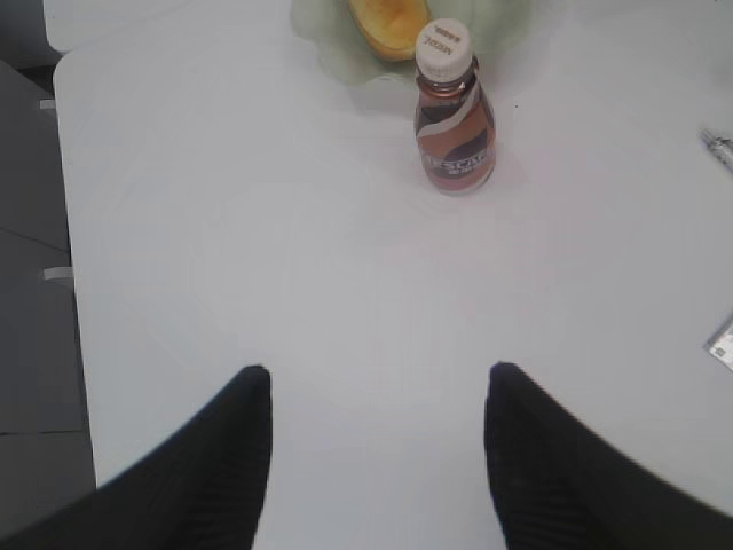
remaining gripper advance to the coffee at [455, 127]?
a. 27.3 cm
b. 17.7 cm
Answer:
a
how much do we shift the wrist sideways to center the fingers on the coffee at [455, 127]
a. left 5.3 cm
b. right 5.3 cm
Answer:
b
